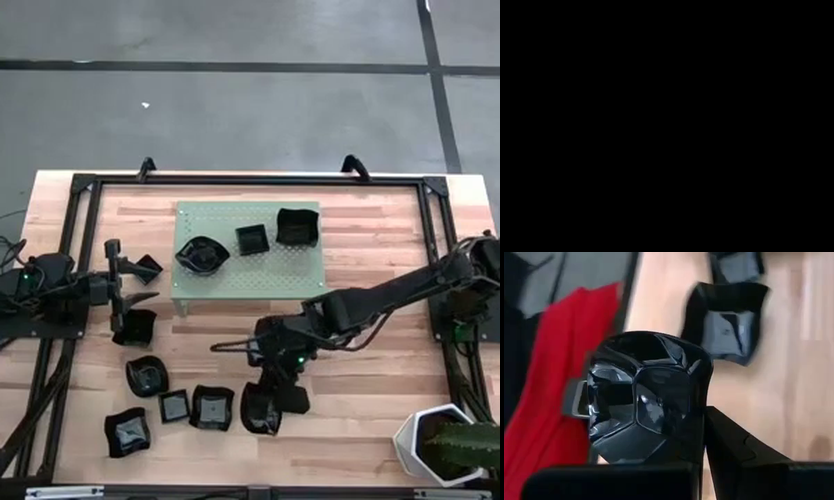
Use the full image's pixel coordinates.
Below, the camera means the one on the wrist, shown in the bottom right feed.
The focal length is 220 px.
When you look at this photo, can you tell me which of the two, the black dish at (646, 400) or the point at (802, 372), is positioned farther away from the camera that took it? Reply in plain English.
The point at (802, 372) is further.
When you look at this photo, can you tell me which of the two, the point at (541, 383) or the point at (595, 364), is positioned farther away from the camera that took it? Reply in plain English.
The point at (541, 383) is further.
When you look at this photo, can you tell me which of the two, the point at (636, 293) or the point at (526, 369), is positioned farther away from the camera that took it? Reply in plain English.
The point at (526, 369) is further.
When you look at this photo, can you tell me which of the two, the point at (533, 357) or the point at (661, 322), is positioned farther away from the camera that took it? Reply in plain English.
The point at (533, 357) is further.
dist the black dish at (646, 400) to the point at (526, 369)? Report lengths in centimetres. Reply in plain English.
My estimate is 56.2 centimetres.
Work out how far the point at (636, 293) is from the point at (541, 383). Report lengths in centimetres. Reply in plain English.
I get 35.3 centimetres.
